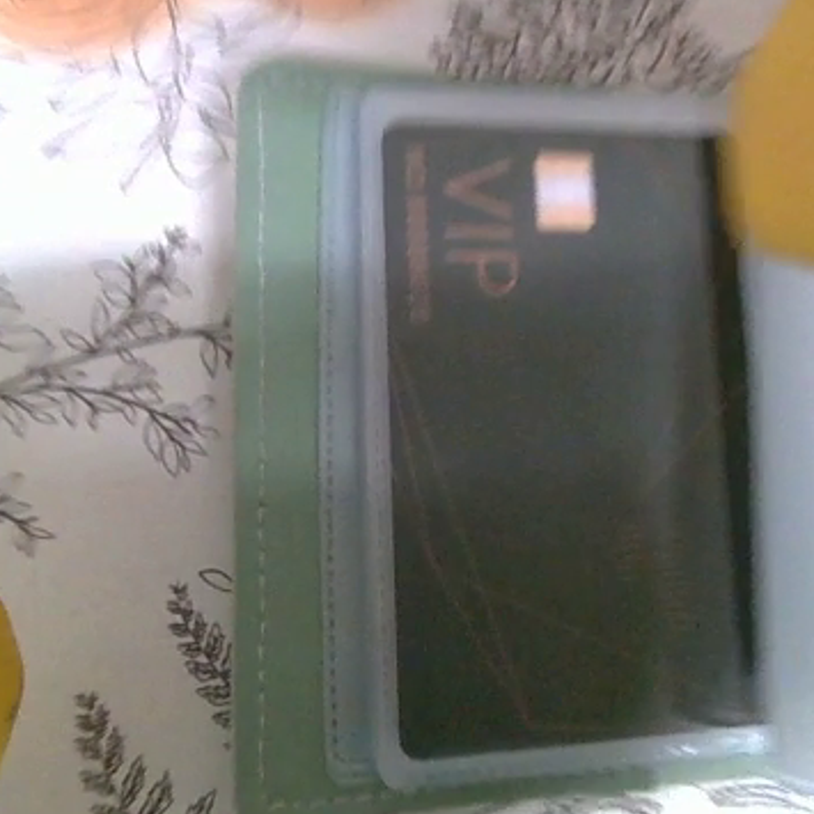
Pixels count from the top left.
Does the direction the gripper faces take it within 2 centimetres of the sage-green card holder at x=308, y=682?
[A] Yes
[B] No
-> B
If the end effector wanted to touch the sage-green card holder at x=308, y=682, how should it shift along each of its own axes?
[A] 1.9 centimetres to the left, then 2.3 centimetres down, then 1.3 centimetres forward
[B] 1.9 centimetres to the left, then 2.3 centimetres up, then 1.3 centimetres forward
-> A
